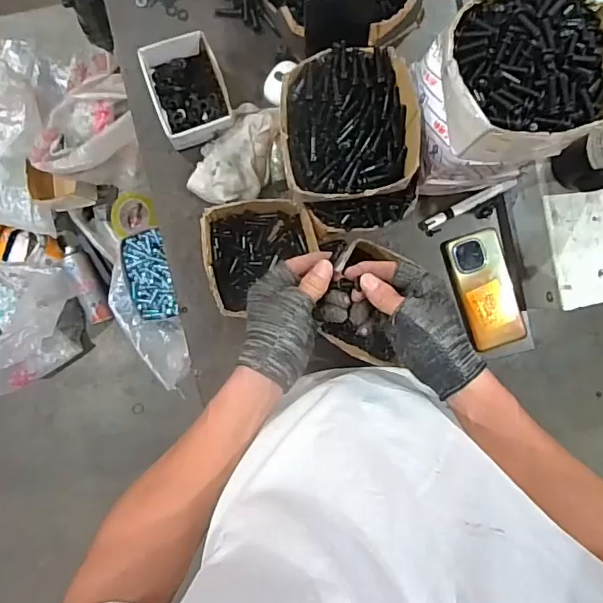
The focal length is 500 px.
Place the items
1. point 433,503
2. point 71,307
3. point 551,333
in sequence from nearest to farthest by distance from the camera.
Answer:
point 433,503
point 71,307
point 551,333

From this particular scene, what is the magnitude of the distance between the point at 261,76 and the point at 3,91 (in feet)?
2.578

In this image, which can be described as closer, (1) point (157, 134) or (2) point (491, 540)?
(2) point (491, 540)

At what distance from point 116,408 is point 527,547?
1.222m

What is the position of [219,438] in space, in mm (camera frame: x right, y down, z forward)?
(-73, 122, 448)

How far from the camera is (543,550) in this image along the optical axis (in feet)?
1.016

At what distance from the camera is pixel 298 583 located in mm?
289

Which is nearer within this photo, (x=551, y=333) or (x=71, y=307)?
(x=71, y=307)

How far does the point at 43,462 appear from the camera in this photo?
1.383 meters

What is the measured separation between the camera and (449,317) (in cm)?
45.8

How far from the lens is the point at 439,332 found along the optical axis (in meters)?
0.450

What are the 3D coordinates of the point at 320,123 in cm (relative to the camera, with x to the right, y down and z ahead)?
(2.1, -20.4, 57.8)

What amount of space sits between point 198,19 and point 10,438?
1.198 metres

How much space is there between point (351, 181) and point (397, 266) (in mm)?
142

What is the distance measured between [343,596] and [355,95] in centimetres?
50.2

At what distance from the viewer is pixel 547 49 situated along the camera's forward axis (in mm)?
462

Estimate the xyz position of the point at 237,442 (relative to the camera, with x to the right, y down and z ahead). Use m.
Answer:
(-0.057, 0.126, 0.452)

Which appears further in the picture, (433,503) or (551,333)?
(551,333)

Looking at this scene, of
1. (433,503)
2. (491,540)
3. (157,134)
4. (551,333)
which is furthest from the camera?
(551,333)

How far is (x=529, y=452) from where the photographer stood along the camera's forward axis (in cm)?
42.7

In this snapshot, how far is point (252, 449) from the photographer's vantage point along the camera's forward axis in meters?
0.452

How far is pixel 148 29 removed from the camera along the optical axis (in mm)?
698

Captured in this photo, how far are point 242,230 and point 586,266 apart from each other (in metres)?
0.464
